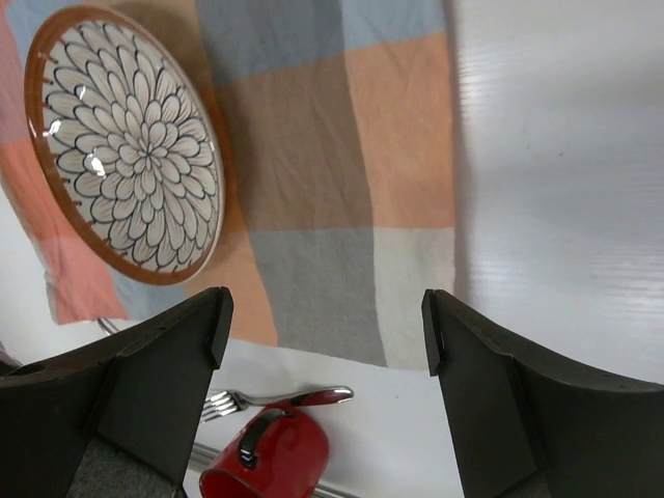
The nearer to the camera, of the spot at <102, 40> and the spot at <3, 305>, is the spot at <102, 40>.
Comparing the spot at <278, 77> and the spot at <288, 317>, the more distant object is the spot at <288, 317>.
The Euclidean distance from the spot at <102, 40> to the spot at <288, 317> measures 24 cm.
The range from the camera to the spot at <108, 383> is 8 cm.
